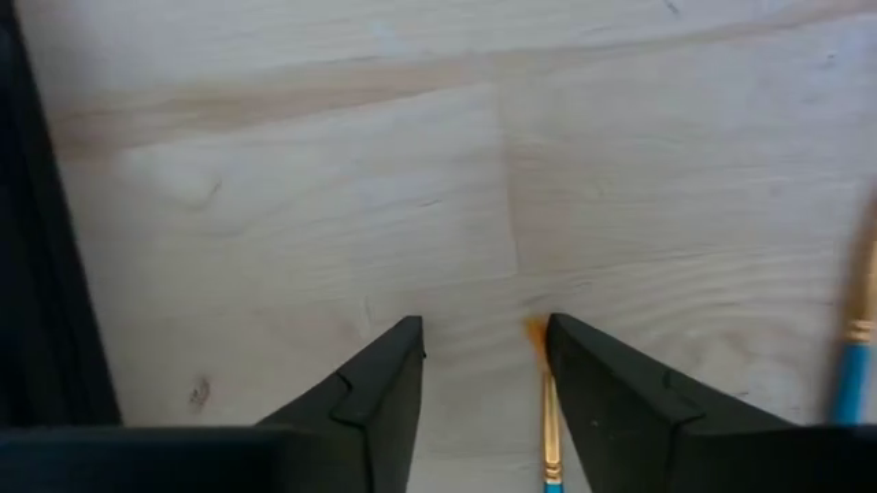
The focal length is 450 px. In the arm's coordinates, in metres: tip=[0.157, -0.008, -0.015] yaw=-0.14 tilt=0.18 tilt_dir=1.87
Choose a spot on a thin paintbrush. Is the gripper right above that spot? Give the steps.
Thin paintbrush: pixel (537, 327)
Going straight down, the gripper lands at: (483, 324)
Gap right in the picture ≈ 0.013 m
Gap up in the picture ≈ 0.000 m
Picture right, in the arm's axes = (cos(yaw), sin(yaw)) = (cos(-0.14), sin(-0.14)) = (0.990, -0.140)
Picture up, in the arm's axes = (-sin(yaw), cos(yaw)) = (0.140, 0.990)
Move = gap right × picture right + gap up × picture up = 0.013 × (0.990, -0.140) + 0.000 × (0.140, 0.990) = (0.013, -0.002) m
New position = tip + move = (0.157, -0.008) + (0.013, -0.002) = (0.170, -0.010) m
Distance to move = √(0.013² + (-0.002)²) = 0.013 m
Lined up (within 0.02 m)? 0.013 < 0.02, so yes
